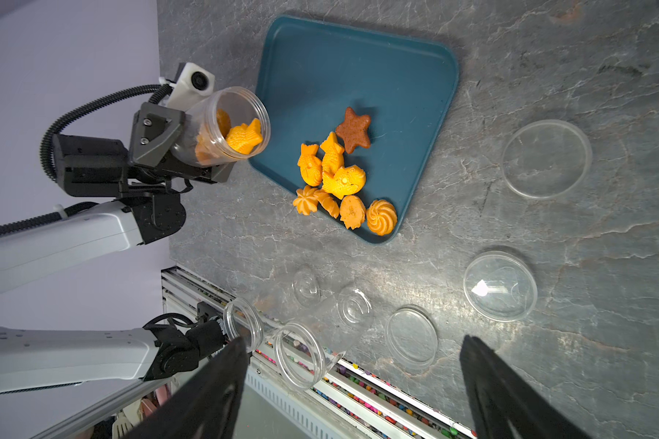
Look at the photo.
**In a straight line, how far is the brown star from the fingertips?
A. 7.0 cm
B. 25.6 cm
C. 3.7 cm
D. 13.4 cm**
B

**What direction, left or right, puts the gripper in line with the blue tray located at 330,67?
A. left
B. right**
A

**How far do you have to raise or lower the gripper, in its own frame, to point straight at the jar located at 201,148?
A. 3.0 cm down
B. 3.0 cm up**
B

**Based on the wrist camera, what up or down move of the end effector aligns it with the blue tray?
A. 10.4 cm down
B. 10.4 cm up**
B

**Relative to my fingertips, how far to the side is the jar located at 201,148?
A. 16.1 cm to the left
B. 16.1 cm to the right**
A

